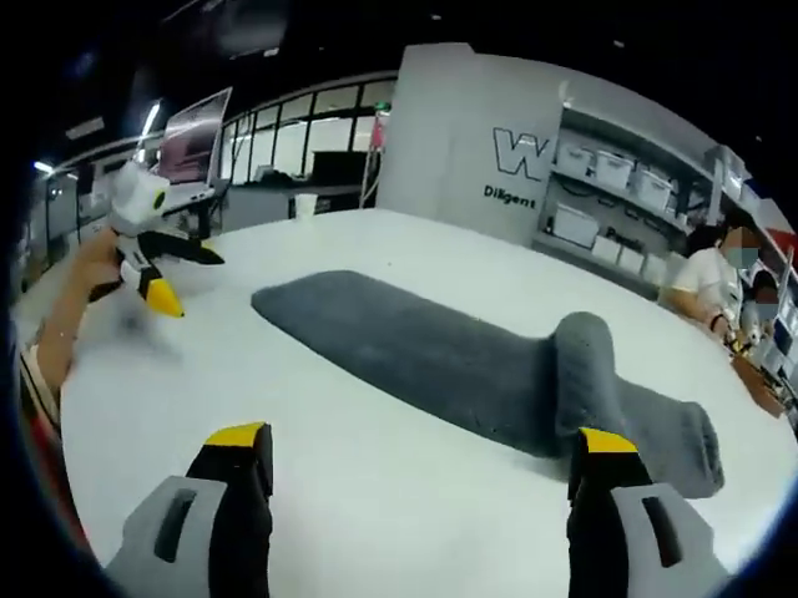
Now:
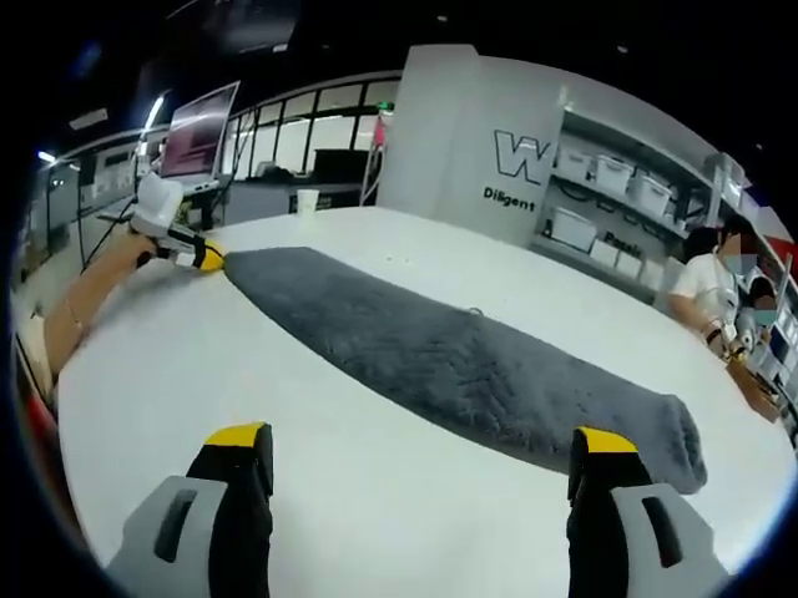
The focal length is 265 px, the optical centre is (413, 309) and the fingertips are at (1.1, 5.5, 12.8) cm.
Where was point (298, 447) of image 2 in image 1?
[301, 449]
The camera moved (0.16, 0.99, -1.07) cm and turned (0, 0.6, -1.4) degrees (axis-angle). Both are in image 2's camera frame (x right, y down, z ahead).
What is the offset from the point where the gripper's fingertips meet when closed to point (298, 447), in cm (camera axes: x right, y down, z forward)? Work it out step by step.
Match in image 1: (301, 449)
Lens distortion: too large to triangulate
Depth ≈ 15.0 cm
Right of the camera ≈ -7.8 cm
Down from the camera ≈ 9.4 cm
From the fingertips = (right, down, depth) - fingertips = (-7.8, 9.4, 15.0) - (1.1, 5.5, 12.8) = (-8.9, 3.9, 2.2) cm
Between the fingers? no
